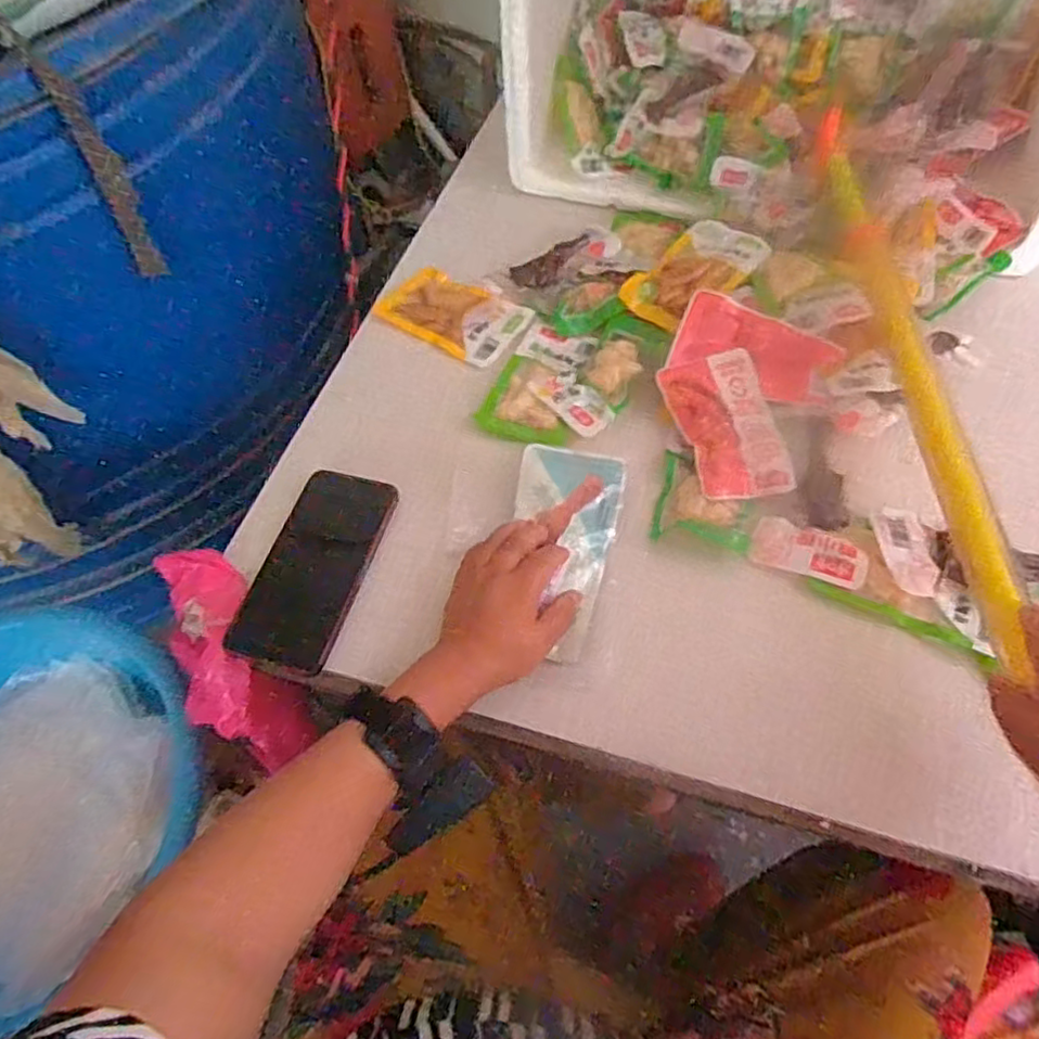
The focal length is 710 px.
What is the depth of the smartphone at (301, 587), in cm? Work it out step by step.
Opposite edges: (358, 477), (269, 668)
True size parallel to the image plane ≈ 16.0 cm
Apparent size = √((358 − 269)² + (668 − 477)²) = 211 px
Depth = focal length × true size ÷ apparent size = 710 × 16.0 ÷ 211 = 53.8 cm
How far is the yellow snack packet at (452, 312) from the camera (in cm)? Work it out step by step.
Opposite edges: (392, 289), (509, 349)
True size parallel to the image plane ≈ 12.6 cm
Apparent size = √((509 − 392)² + (349 − 289)²) = 131 px
Depth = focal length × true size ÷ apparent size = 710 × 12.6 ÷ 131 = 68.3 cm
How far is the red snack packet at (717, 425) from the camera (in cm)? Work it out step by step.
Opposite edges: (699, 359), (753, 499)
True size parallel to the image plane ≈ 12.1 cm
Apparent size = √((753 − 699)² + (499 − 359)²) = 150 px
Depth = focal length × true size ÷ apparent size = 710 × 12.1 ÷ 150 = 57.3 cm
